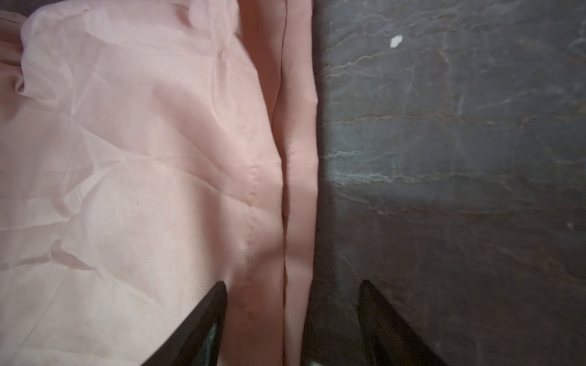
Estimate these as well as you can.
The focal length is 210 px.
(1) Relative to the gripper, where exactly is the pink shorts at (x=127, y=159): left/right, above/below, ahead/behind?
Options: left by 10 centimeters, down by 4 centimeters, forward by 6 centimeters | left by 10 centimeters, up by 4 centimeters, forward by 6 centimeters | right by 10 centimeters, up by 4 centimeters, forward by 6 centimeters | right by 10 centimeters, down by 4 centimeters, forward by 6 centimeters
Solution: left by 10 centimeters, up by 4 centimeters, forward by 6 centimeters
